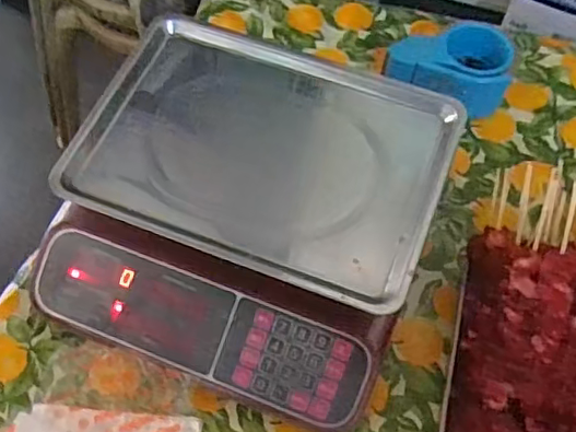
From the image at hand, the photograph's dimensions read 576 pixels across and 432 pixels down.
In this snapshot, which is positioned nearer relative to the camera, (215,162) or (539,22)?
(215,162)

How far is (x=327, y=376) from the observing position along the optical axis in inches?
21.72

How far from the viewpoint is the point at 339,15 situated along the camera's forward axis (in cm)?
84.9

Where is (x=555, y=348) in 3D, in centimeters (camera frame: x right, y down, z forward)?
(21.5, 10.7, 52.9)

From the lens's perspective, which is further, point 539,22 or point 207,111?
point 539,22

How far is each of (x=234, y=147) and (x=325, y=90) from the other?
0.335 feet

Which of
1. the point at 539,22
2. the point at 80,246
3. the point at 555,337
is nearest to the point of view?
the point at 555,337

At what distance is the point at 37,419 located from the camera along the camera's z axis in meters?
0.559

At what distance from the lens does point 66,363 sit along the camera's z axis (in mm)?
585

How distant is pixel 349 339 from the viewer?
1.807 ft

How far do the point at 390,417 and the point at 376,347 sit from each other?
77 millimetres

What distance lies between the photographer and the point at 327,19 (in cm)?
84.6

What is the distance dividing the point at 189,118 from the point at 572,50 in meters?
0.487

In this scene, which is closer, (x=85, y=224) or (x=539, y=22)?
(x=85, y=224)

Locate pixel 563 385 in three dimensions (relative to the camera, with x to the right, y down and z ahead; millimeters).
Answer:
(219, 135, 521)

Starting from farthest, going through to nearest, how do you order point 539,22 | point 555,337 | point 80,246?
point 539,22, point 80,246, point 555,337

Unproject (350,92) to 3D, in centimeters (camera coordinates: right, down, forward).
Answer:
(5.8, -11.5, 62.8)

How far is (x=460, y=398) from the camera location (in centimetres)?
56.0

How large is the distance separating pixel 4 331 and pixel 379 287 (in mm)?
358

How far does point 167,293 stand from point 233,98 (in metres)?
0.199

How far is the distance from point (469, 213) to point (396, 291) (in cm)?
21.2

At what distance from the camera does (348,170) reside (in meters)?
0.598

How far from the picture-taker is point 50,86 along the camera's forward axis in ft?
4.261
